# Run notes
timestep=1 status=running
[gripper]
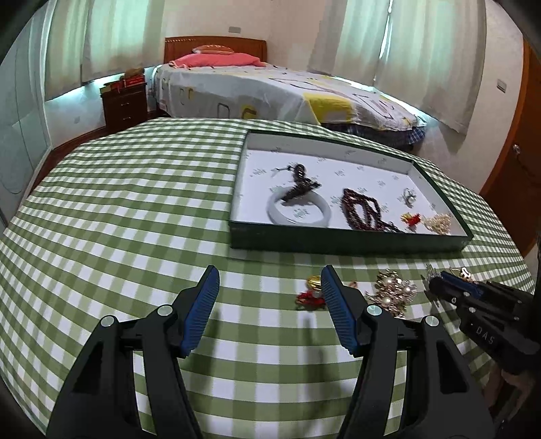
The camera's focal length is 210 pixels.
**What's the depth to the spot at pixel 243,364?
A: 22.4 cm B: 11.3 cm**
B

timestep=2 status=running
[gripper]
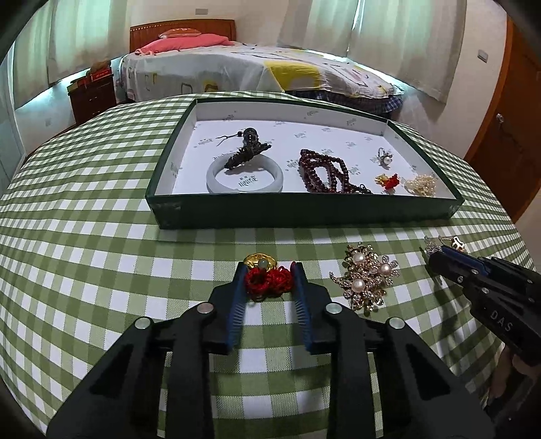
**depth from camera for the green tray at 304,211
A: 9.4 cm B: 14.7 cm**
B

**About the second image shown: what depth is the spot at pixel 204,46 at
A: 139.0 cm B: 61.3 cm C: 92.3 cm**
A

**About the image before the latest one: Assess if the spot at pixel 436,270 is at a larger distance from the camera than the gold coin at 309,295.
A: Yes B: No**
A

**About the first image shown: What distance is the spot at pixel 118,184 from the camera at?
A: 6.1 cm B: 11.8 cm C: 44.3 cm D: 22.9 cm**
D

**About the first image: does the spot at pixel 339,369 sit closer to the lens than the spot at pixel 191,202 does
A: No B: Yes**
B

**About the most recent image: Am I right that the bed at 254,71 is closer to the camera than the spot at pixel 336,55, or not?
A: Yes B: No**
A

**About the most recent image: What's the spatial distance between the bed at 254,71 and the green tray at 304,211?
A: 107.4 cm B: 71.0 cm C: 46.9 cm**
C

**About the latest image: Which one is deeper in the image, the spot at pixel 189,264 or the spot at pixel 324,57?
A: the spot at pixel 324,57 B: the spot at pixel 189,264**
A

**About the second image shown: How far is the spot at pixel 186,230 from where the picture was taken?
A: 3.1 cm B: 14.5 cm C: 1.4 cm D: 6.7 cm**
B

